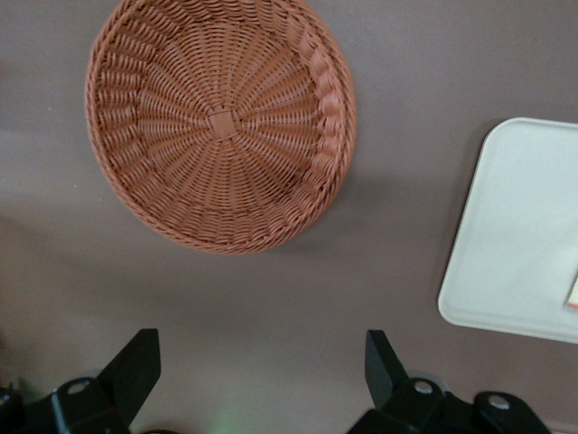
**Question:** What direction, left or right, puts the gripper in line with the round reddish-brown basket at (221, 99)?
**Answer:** left

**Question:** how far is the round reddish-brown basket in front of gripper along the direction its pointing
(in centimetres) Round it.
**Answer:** 27 cm

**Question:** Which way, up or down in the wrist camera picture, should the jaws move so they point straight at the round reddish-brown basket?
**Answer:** up

